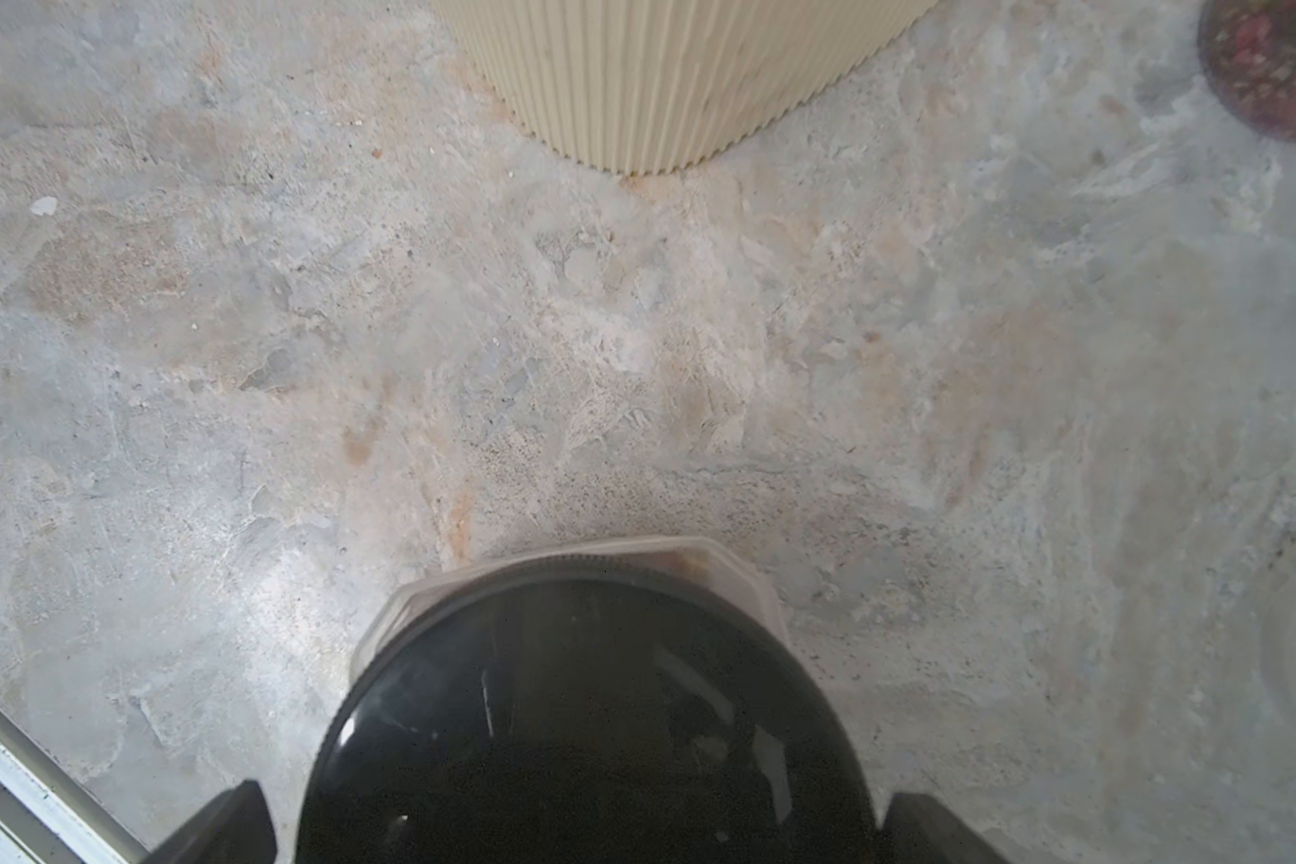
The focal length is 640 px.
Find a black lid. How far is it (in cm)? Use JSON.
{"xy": [590, 803], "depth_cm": 9.3}
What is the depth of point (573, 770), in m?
0.093
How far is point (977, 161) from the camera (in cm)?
21.2
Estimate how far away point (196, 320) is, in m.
0.219
